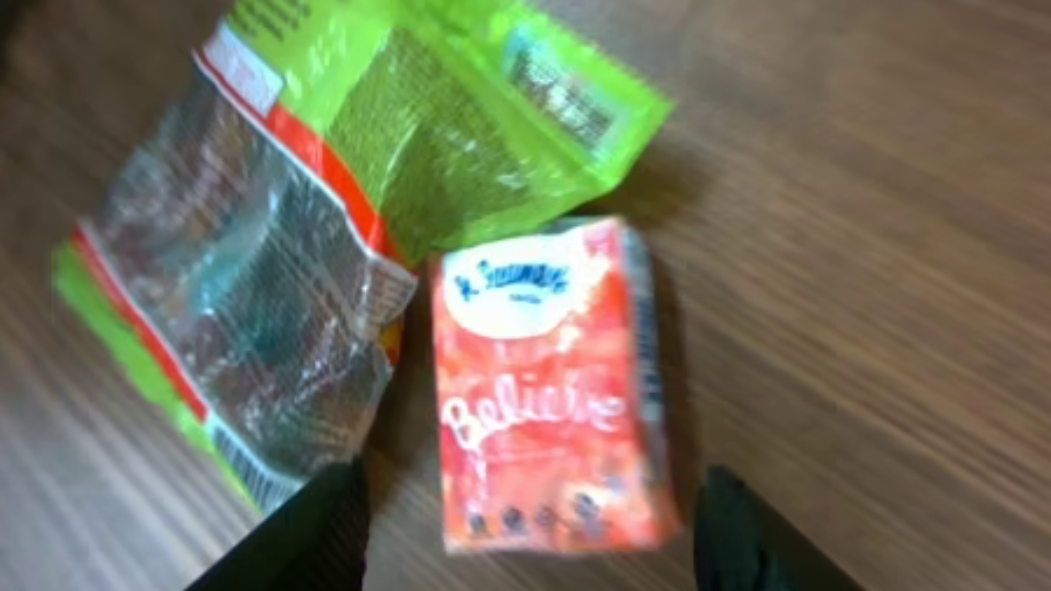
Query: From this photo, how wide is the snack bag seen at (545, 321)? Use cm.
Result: ~5.2 cm.
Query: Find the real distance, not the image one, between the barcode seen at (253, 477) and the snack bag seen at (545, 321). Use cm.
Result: ~9.0 cm.
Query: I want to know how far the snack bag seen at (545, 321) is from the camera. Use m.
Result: ~0.177 m.
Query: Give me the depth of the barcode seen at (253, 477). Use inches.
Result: ~7.8 in.
